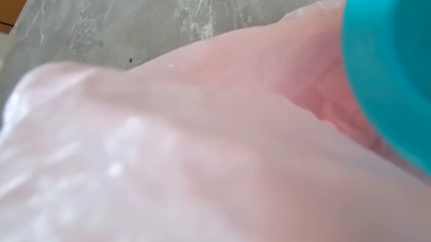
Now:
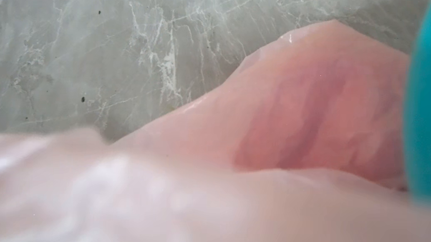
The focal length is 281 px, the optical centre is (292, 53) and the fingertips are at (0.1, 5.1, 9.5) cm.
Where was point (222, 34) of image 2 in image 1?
[253, 9]
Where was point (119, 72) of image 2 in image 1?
[164, 38]
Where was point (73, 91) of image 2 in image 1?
[122, 54]
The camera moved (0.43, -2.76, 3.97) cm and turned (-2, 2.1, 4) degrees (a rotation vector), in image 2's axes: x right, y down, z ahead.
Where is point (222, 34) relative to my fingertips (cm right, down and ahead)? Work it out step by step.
Same point in image 1: (253, 9)
Lens distortion: small
Without the rotation = (253, 9) rotated by (2, -2.1, -4) degrees = (239, 2)
Shift in y = 2 - 34 = -32 px
Pixels from centre = 2 - 53 = -51 px
Depth = (focal length * move down - pixels from centre * move ahead) / shift = (281 * (-2.76) - (-51) * 3.97) / (-32) = (-775.56 - (-202.47)) / (-32) = -573.09 / (-32) = 17.9 cm
Right of the camera = (x - centre x) * depth / focal length = (222 - 292) * 17.9 / 281 = -4.5 cm
Down from the camera = (y - centre y) * depth / focal length = (34 - 53) * 17.9 / 281 = -1.2 cm
From the fingertips = (right, down, depth) - fingertips = (-4.5, -1.2, 17.9) - (0.1, 5.1, 9.5) = (-4.6, -6.3, 8.4) cm
Between the fingers? no
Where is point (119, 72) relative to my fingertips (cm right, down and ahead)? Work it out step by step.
Same point in image 1: (164, 38)
Lens distortion: small, but non-square pixels can throw off triangulation
Depth: about 22.3 cm
Right of the camera = (x - centre x) * depth / focal length = (119 - 292) * 22.3 / 281 = -13.7 cm
Down from the camera = (y - centre y) * depth / focal length = (72 - 53) * 22.3 / 281 = 1.5 cm
From the fingertips = (right, down, depth) - fingertips = (-13.7, 1.5, 22.3) - (0.1, 5.1, 9.5) = (-13.8, -3.6, 12.8) cm
Between the fingers? no
